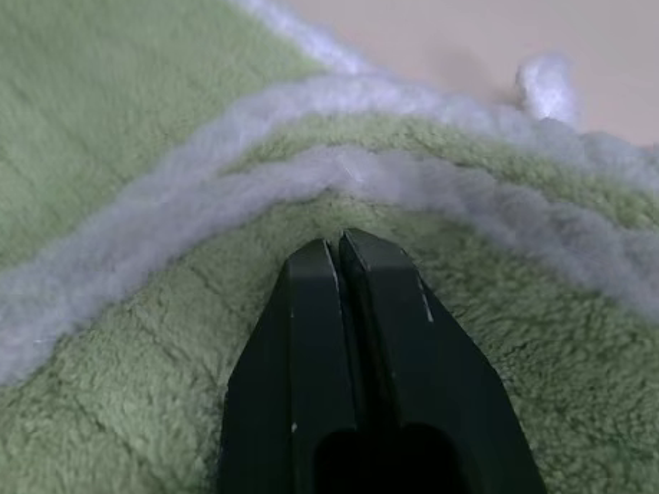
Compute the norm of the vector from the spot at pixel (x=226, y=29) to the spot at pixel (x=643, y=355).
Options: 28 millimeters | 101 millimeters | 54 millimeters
101 millimeters
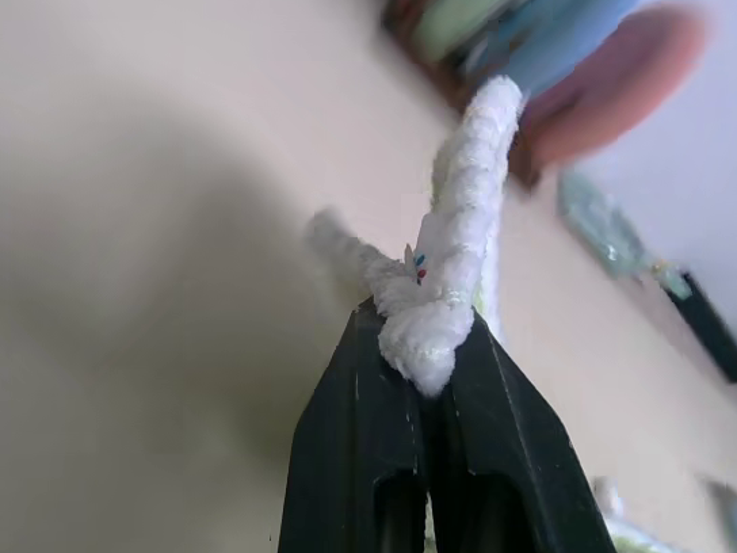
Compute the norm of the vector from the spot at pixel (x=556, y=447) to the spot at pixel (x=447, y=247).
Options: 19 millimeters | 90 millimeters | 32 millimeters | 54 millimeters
32 millimeters
